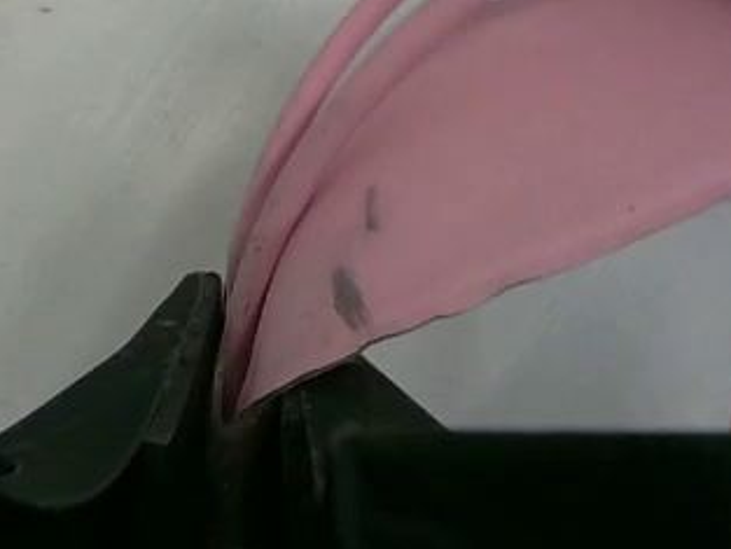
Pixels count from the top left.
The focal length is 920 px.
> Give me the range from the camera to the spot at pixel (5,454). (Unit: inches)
Around 3 inches
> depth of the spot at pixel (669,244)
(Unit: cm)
Around 44 centimetres
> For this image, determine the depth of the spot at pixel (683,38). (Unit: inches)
Around 4 inches
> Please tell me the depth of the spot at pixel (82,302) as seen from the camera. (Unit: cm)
Around 38 centimetres
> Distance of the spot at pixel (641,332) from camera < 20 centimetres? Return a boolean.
False
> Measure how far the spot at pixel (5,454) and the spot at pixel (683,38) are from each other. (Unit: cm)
Around 9 centimetres
